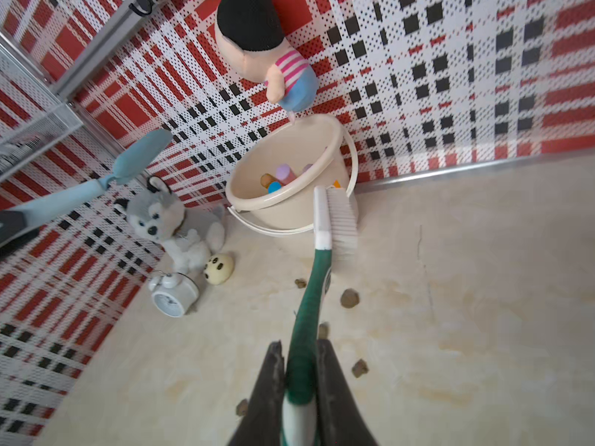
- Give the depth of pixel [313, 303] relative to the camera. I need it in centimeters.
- About 12 cm
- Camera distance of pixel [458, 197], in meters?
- About 0.42 m
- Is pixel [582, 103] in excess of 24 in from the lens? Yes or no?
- No
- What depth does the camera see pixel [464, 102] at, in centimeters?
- About 42 cm
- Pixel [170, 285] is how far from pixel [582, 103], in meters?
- About 0.75 m
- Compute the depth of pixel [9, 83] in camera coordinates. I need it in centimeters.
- About 57 cm
